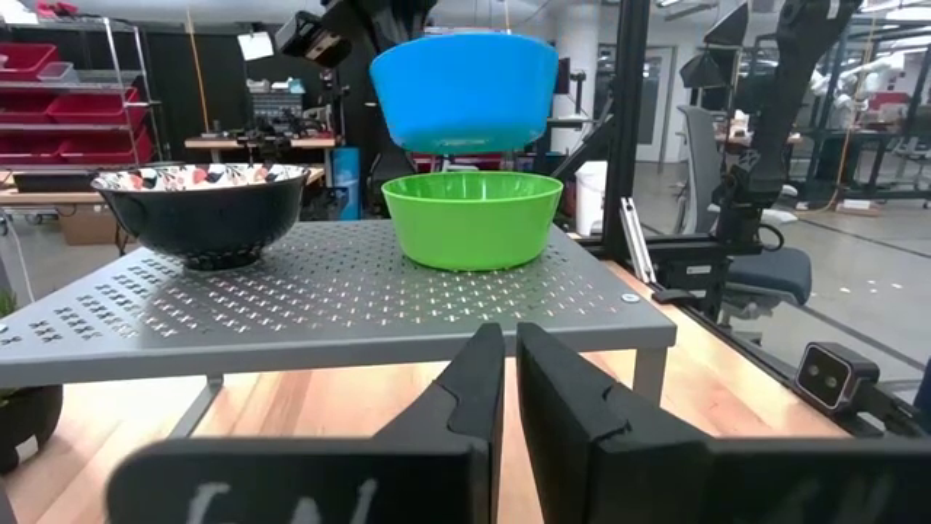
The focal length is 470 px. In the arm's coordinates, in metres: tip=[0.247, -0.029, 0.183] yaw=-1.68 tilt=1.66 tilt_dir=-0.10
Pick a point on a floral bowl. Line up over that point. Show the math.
Floral bowl: pixel (205, 207)
Where the gripper would land: below the picture
Offset right in the picture ~ -0.149 m
Offset up in the picture ~ 0.143 m
Picture right, in the arm's axes = (cos(yaw), sin(yaw)) = (cos(-1.68), sin(-1.68)) = (-0.109, -0.994)
Picture up, in the arm's axes = (-sin(yaw), cos(yaw)) = (0.994, -0.109)
Move = offset right * picture right + offset up * picture up = -0.149 * (-0.109, -0.994) + 0.143 * (0.994, -0.109) = (0.158, 0.133) m
Goal = tip + move = (0.247, -0.029) + (0.158, 0.133) = (0.405, 0.104) m
Distance to move = sqrt(0.158**2 + 0.133**2) = 0.207 m
Lined up before the move (within 0.02 m)? 0.207 >= 0.02, so no
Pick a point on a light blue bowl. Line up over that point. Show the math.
Light blue bowl: pixel (466, 90)
Where the gripper would land: below the picture
Offset right in the picture ~ -0.014 m
Offset up in the picture ~ 0.158 m
Picture right, in the arm's axes = (cos(yaw), sin(yaw)) = (cos(-1.68), sin(-1.68)) = (-0.109, -0.994)
Picture up, in the arm's axes = (-sin(yaw), cos(yaw)) = (0.994, -0.109)
Move = offset right * picture right + offset up * picture up = -0.014 * (-0.109, -0.994) + 0.158 * (0.994, -0.109) = (0.159, -0.003) m
Goal = tip + move = (0.247, -0.029) + (0.159, -0.003) = (0.406, -0.032) m
Distance to move = sqrt(0.159**2 + (-0.003)**2) = 0.159 m
Lined up before the move (within 0.02 m)? 0.159 >= 0.02, so no
